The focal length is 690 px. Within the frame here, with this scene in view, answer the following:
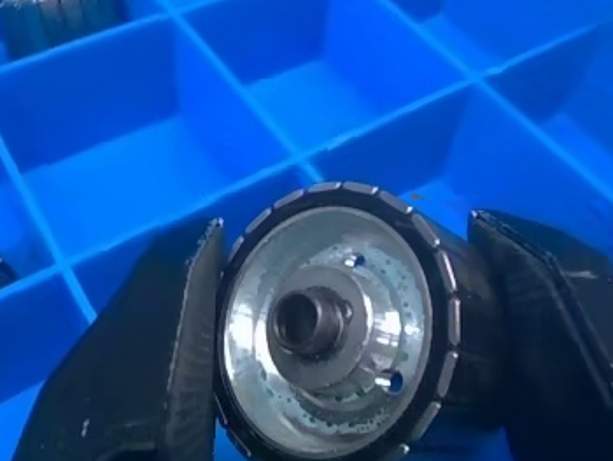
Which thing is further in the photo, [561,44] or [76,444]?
[561,44]

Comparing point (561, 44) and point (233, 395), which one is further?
point (561, 44)

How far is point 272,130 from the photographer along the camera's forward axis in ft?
0.514

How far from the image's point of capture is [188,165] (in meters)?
0.189

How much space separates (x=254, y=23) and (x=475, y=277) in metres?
0.131

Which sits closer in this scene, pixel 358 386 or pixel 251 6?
pixel 358 386

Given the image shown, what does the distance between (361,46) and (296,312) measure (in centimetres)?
12.7

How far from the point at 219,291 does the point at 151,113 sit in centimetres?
10.8

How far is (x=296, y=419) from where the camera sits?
0.090 m

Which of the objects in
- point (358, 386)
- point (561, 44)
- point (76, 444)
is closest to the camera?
point (76, 444)

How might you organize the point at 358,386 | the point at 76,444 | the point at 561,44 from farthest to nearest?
1. the point at 561,44
2. the point at 358,386
3. the point at 76,444

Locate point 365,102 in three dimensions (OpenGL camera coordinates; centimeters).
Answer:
(1.8, 3.9, -20.7)

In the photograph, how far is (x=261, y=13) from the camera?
194 mm

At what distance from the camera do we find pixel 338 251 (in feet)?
0.314

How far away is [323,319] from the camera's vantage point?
0.087 metres

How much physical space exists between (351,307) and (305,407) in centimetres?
1.4

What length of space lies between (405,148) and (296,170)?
0.033m

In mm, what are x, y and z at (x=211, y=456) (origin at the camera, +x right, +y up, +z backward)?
(-11, -27, -82)

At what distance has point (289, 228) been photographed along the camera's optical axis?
0.321 feet

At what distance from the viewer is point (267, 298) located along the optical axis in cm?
9.7

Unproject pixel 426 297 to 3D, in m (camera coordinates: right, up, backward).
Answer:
(0.014, -0.008, -0.085)

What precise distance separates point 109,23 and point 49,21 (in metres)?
0.017

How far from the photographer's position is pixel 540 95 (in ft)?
0.627
